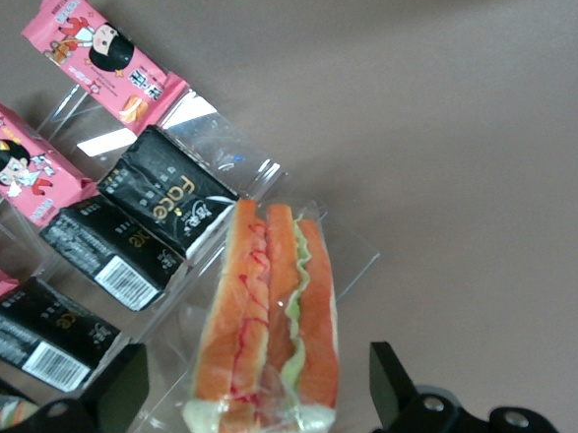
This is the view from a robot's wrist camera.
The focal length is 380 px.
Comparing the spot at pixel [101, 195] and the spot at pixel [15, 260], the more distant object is the spot at pixel [15, 260].
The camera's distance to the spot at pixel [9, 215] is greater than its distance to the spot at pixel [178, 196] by 105 millimetres.
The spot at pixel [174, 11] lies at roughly 330 millimetres from the camera.
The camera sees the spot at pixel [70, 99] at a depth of 332 millimetres.
